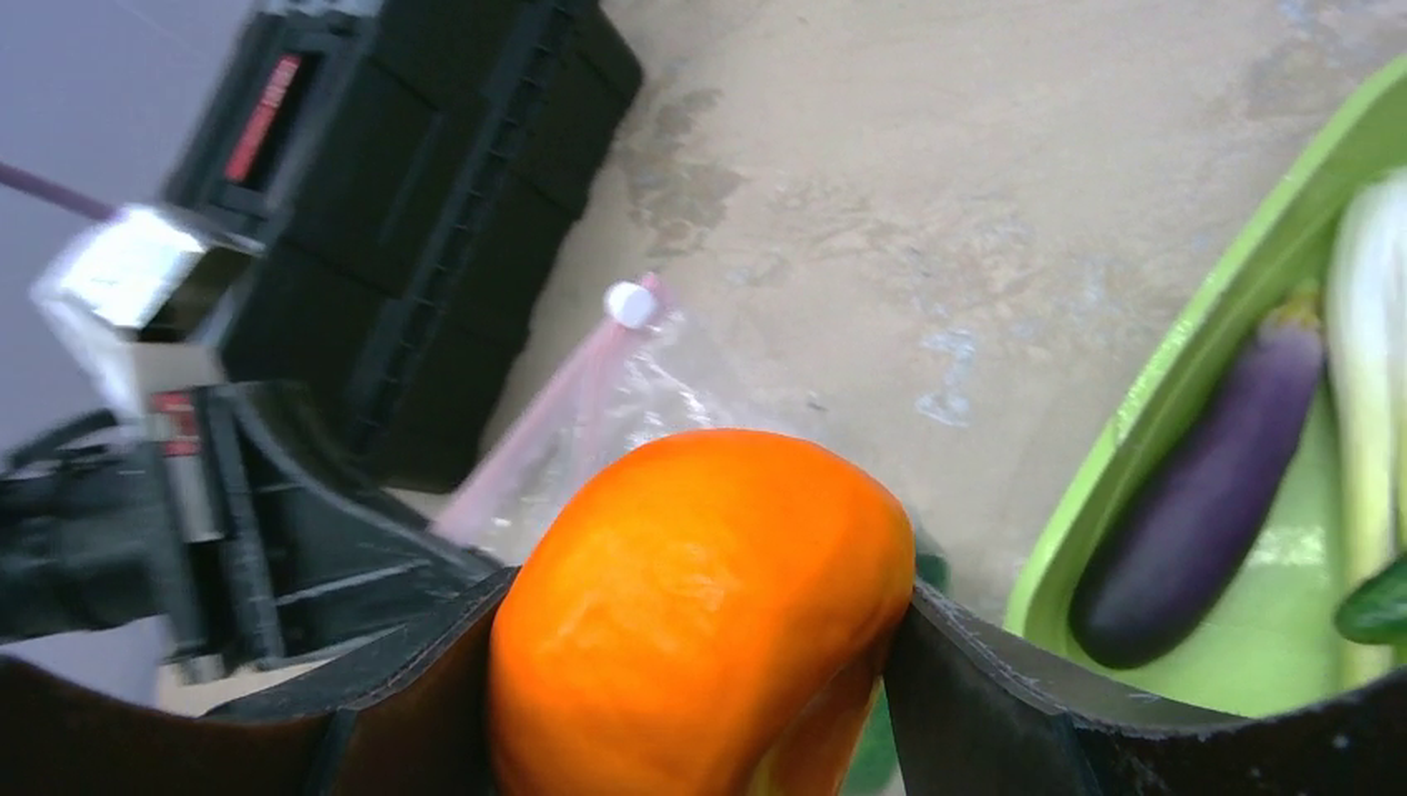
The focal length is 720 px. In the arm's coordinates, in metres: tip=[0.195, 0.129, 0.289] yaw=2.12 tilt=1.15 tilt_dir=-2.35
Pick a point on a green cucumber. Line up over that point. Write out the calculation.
Green cucumber: pixel (1369, 621)
Where the gripper would land: (704, 584)
Gap right in the image ≈ 0.157 m
Gap up in the image ≈ -0.002 m
Image right, in the arm's axes = (cos(yaw), sin(yaw)) = (cos(2.12), sin(2.12)) = (-0.522, 0.853)
Image up, in the arm's axes = (-sin(yaw), cos(yaw)) = (-0.853, -0.522)
Move = gap right × image right + gap up × image up = 0.157 × (-0.522, 0.853) + (-0.002) × (-0.853, -0.522) = (-0.080, 0.135) m
Target = tip + move = (0.195, 0.129) + (-0.080, 0.135) = (0.115, 0.264) m
Length of the move = √((-0.080)² + 0.135²) = 0.157 m
Lined up already (within 0.02 m)? 0.157 ≥ 0.02, so no
